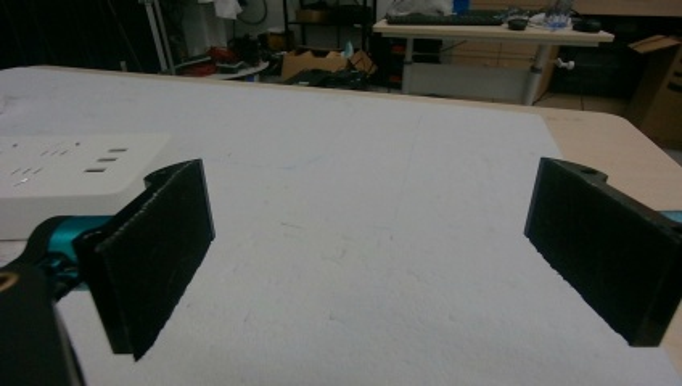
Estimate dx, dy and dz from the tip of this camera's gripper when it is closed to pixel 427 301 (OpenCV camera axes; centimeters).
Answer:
(3.2, 4.5, 5.2)

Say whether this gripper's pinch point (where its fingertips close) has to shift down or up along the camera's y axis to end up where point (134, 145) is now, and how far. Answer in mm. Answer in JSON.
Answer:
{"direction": "up", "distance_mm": 39}

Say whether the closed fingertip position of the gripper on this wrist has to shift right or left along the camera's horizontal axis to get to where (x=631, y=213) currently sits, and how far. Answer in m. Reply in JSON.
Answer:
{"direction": "right", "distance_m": 0.046}

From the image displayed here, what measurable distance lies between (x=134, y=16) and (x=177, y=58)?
476 mm

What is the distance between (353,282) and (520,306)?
3.11 inches

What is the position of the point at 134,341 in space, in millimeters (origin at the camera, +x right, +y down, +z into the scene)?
(-37, 27, 62)

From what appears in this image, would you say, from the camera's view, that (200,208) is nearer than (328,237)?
Yes

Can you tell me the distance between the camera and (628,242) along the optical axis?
2.60 inches

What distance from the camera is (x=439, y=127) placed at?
346 millimetres

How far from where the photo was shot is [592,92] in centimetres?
208.5

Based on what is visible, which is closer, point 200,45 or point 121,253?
point 121,253

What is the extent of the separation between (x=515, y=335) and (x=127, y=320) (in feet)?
0.485

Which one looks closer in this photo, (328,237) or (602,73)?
(328,237)

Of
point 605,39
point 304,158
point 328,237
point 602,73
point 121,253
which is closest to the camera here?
point 121,253

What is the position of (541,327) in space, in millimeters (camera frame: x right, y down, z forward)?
(88, 59, 152)

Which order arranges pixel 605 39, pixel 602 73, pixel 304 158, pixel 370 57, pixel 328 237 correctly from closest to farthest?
pixel 328 237 → pixel 304 158 → pixel 605 39 → pixel 602 73 → pixel 370 57

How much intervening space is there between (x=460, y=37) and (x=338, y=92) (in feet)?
3.256

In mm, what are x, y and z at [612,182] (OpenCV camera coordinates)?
(229, -8, 292)

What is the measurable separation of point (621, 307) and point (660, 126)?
244.4cm

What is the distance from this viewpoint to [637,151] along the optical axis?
1.133 feet

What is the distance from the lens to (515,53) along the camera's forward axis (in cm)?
202.2

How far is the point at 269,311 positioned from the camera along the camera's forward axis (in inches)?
6.28

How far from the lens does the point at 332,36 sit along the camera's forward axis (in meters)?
2.942

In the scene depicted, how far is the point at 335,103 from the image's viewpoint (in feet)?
1.346

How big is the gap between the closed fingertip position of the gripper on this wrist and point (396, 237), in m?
0.097

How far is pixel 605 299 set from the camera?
0.235 feet

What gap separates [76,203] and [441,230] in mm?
206
